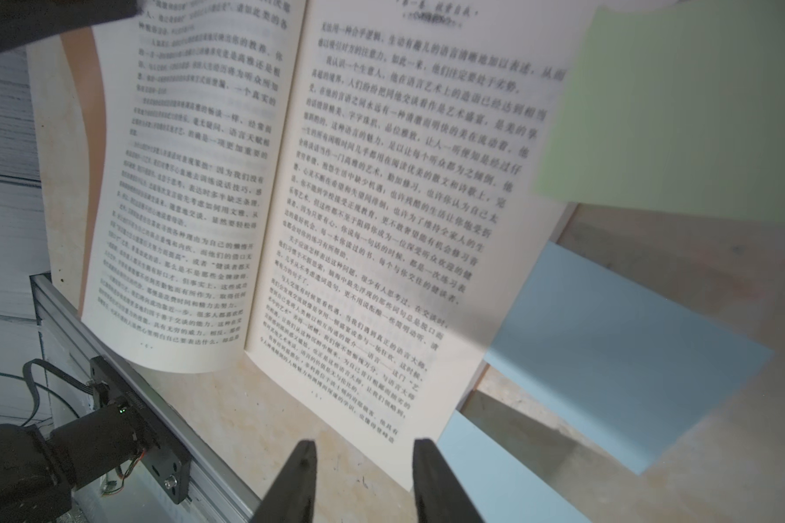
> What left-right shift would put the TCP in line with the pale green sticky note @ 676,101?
right by 0.088 metres
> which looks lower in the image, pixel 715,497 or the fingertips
pixel 715,497
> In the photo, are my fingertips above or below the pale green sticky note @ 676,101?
below
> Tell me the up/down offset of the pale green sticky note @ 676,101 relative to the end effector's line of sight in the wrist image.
up by 0.091 metres
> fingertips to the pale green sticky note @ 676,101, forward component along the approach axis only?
about 0.038 metres
